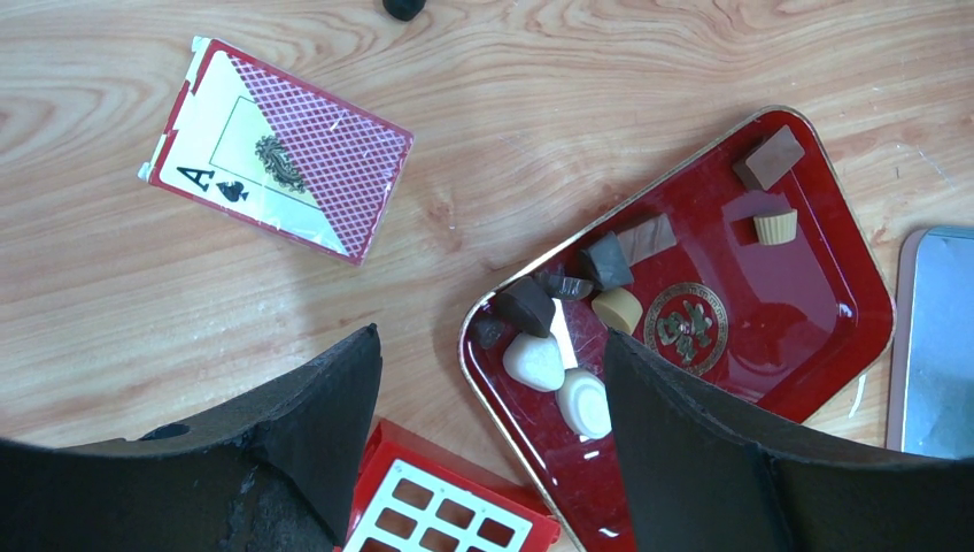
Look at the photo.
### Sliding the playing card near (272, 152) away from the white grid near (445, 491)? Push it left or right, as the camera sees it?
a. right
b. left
b

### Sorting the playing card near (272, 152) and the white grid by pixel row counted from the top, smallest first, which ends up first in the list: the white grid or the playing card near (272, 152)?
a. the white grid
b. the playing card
b

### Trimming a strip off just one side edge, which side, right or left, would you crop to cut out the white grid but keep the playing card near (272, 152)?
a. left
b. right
b

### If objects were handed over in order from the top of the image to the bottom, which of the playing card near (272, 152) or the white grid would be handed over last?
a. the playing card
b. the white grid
b

